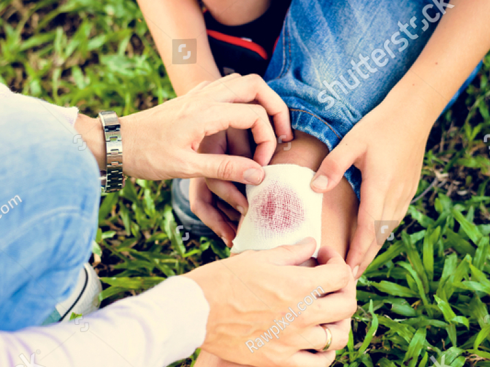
What depth does the camera see the silver wristwatch at? Round it.
About 64 cm.

wondering how long the silver wristwatch is
Round it.
About 7 cm.

